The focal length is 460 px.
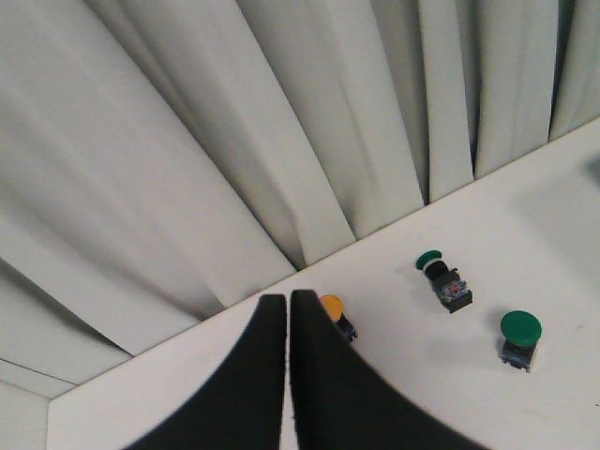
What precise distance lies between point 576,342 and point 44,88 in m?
0.602

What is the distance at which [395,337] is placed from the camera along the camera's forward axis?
0.600 m

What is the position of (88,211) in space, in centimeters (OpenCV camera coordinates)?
(-24.3, 0.8, 53.0)

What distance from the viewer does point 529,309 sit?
22.11 inches

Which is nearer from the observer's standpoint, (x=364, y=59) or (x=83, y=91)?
(x=83, y=91)

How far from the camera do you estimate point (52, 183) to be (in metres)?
0.482

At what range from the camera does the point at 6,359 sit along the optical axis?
617 millimetres

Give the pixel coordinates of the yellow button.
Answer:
[334,312]

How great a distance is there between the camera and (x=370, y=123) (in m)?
0.542

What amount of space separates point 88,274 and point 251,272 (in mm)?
221

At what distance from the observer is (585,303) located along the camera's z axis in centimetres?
54.3

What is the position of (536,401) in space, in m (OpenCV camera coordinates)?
(0.254, 0.212, 0.498)

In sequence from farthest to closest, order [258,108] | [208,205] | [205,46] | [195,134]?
1. [208,205]
2. [195,134]
3. [258,108]
4. [205,46]

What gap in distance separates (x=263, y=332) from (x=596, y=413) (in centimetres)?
52.5

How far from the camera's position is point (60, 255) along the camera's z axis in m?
0.525

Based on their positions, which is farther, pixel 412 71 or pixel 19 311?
pixel 19 311

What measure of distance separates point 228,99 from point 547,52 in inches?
15.76

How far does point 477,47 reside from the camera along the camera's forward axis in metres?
0.547
